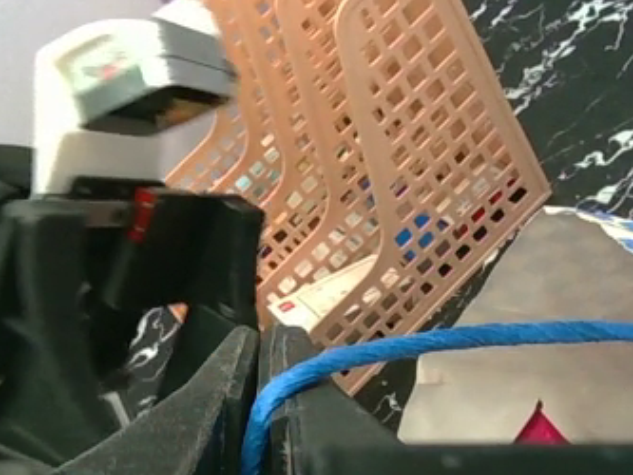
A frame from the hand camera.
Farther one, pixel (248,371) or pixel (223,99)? Pixel (223,99)
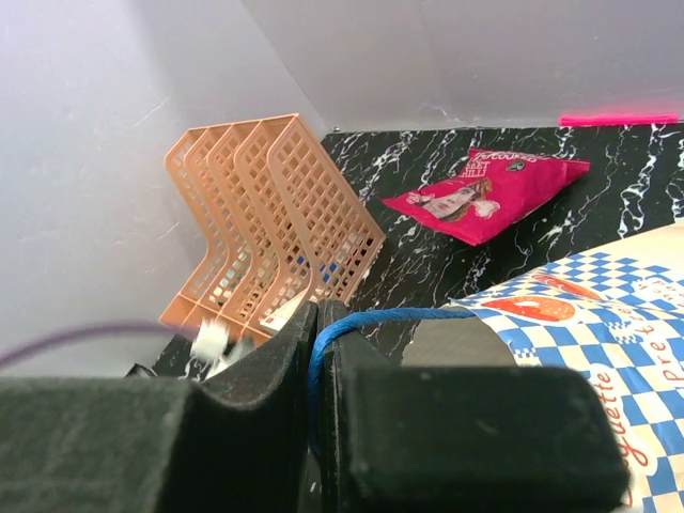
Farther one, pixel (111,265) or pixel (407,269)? Pixel (111,265)
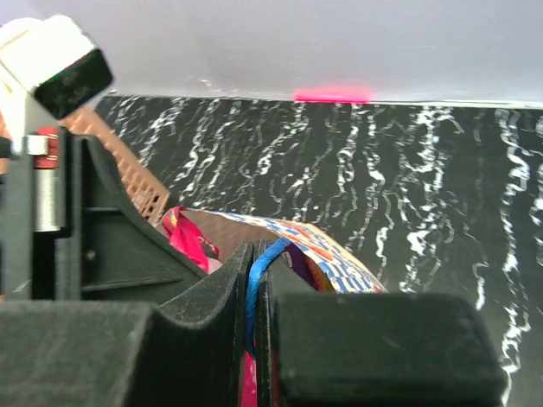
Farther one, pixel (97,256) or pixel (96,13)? Pixel (96,13)
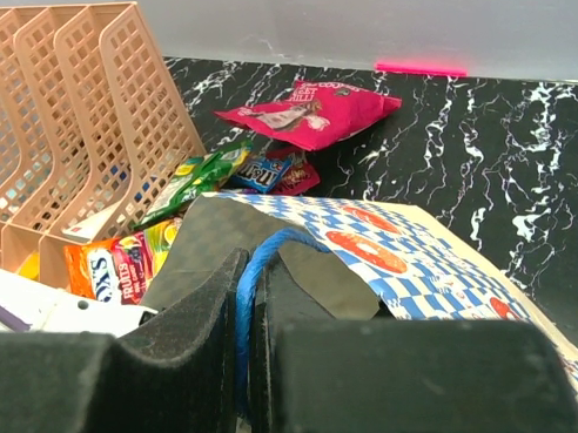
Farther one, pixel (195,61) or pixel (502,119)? Pixel (195,61)
